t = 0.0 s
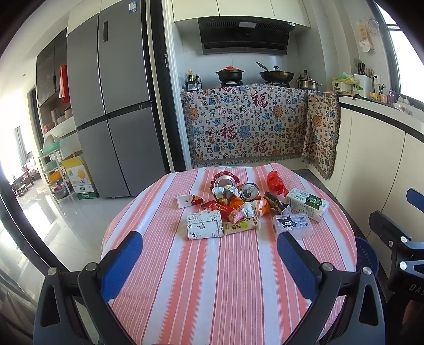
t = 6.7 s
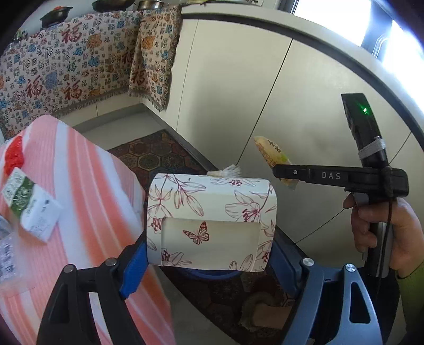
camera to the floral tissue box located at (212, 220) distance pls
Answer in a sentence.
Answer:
From the lens, the floral tissue box located at (212, 220) is about 8.9 centimeters away.
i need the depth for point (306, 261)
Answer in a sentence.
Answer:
The estimated depth of point (306, 261) from the camera is 6.6 centimeters.
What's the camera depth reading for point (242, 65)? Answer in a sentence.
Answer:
The depth of point (242, 65) is 43.9 centimeters.
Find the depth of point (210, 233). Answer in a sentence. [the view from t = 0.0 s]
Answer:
Point (210, 233) has a depth from the camera of 35.1 centimeters.
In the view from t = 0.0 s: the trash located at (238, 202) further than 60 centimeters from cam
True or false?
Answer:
false
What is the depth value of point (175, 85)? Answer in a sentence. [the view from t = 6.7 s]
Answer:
The scene depth at point (175, 85) is 71.4 centimeters.
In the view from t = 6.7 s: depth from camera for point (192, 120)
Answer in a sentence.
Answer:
Point (192, 120) lies at roughly 75.1 centimeters from the camera.
